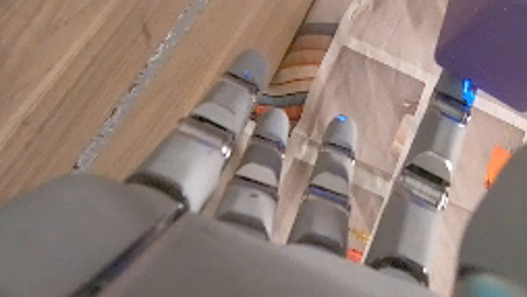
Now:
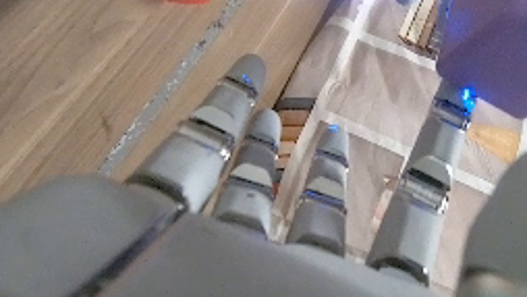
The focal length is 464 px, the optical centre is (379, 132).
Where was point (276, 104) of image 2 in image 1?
[300, 28]
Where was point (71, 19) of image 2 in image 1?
out of view
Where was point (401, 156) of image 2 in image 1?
[421, 84]
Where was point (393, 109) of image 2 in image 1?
[414, 35]
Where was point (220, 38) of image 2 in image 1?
out of view
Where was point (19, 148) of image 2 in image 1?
[71, 45]
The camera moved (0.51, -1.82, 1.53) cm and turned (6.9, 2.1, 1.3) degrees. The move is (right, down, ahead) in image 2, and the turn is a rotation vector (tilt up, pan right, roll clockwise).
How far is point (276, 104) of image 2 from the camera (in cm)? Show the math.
In image 1: (300, 28)
Lens distortion: small, but non-square pixels can throw off triangulation
Depth ≈ 67.1 cm
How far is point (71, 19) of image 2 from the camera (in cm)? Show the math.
In image 1: out of view, so can't triangulate
Depth ≈ 25.2 cm
